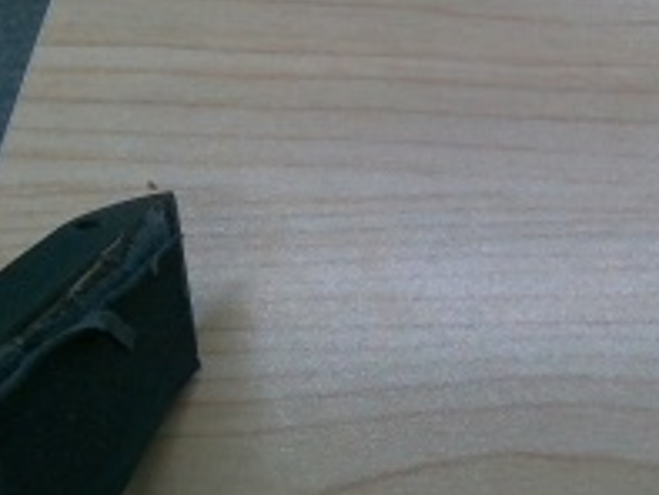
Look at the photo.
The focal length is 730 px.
Operator: Pixel (597, 8) — depth, in millimetres? Answer in a sentence.
Robot: From the lens, pixel (597, 8) is about 112 millimeters away.
Operator: Pixel (550, 242) is how far from pixel (406, 252), in millimetres? Answer in a sentence.
Robot: As the crow flies, pixel (406, 252) to pixel (550, 242) is 20 millimeters.
Operator: How much distance lies between pixel (379, 71) and pixel (91, 15), point to point, in millimetres? Answer in a sentence.
Robot: A string stretched from pixel (379, 71) to pixel (91, 15) would measure 51 millimeters.
Operator: How far is pixel (406, 252) from where the picture was taken, in millimetres? Answer in a sentence.
Robot: From the lens, pixel (406, 252) is about 103 millimeters away.
Operator: Does pixel (91, 15) sit beyond the 200 millimeters mark from the camera?
Robot: No
Operator: Work out how far pixel (81, 339) is from the camera's viewpoint. In millimetres, please. Answer in a sentence.
Robot: Along the camera's viewing axis, pixel (81, 339) is 71 millimeters out.
